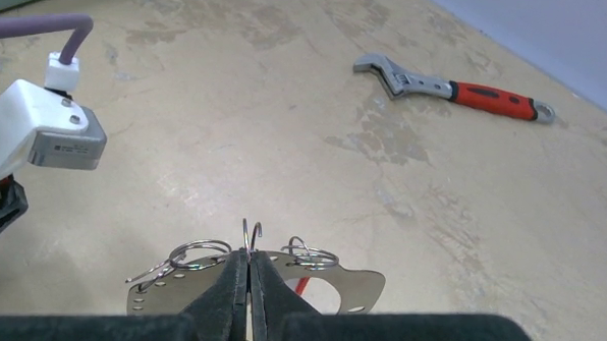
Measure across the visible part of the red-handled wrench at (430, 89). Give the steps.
Real span ≈ 25.0 cm
Edges: (353, 67), (547, 123)
Span in pixels = √((547 - 353)² + (123 - 67)²) = 202 px
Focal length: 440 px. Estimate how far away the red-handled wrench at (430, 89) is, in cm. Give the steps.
Distance = focal length · real span / span in pixels = 440 · 25.0 / 202 = 54.5 cm
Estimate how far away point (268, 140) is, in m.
0.47
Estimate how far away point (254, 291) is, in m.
0.11
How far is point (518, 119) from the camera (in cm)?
54.1
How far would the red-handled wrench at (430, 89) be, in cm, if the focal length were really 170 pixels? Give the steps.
Distance = focal length · real span / span in pixels = 170 · 25.0 / 202 = 21.0 cm
